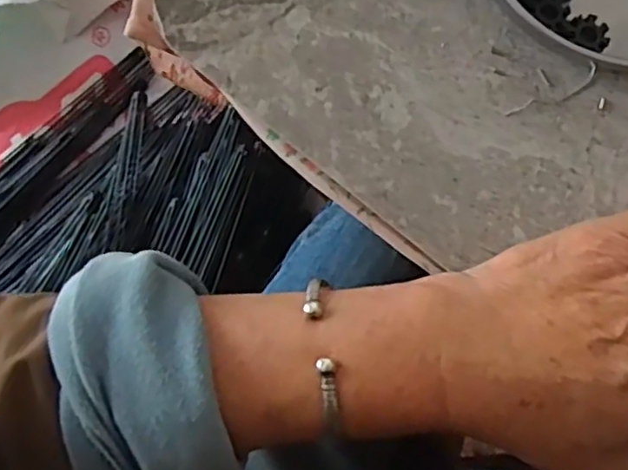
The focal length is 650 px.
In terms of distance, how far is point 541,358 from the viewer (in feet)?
0.779

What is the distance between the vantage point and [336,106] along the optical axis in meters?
0.283

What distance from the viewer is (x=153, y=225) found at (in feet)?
3.106

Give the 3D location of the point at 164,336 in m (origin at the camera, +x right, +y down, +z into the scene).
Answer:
(-0.051, 0.033, 0.246)

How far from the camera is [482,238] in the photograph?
0.913 ft

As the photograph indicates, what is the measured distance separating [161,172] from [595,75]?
0.769 m

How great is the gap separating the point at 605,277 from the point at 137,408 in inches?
6.77

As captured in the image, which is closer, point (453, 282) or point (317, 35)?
point (453, 282)

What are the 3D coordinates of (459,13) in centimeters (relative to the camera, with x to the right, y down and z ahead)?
(6.6, -10.0, 27.7)

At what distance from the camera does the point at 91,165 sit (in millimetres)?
1107

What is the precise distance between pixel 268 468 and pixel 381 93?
27.6 centimetres

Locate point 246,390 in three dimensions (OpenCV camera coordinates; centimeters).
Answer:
(-2.2, 5.2, 24.4)

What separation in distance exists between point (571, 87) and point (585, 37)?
0.91 inches

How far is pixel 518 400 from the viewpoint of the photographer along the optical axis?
23.8 cm

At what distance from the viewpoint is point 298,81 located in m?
0.284

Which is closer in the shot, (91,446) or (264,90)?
(91,446)

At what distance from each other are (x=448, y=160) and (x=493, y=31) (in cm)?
6.2

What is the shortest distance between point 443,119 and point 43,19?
1.011 m

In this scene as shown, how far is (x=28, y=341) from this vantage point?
256 mm

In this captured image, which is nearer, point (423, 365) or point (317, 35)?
point (423, 365)

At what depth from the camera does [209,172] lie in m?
0.929
